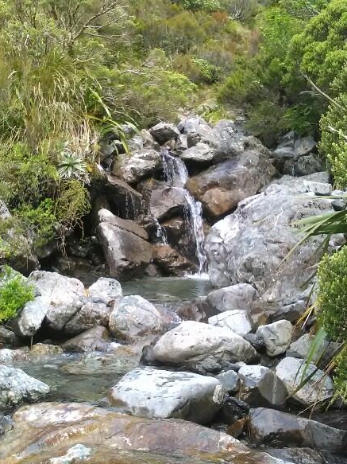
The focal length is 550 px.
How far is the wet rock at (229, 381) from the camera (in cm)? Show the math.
Opposite edges: (222, 371), (237, 391)
Physical size ≈ 24.0 cm
Size in pixels = √((237 − 222)² + (391 − 371)²) = 25 px
Distance = focal length × physical size ÷ size in pixels = 550 × 24.0 ÷ 25 = 528.0 cm
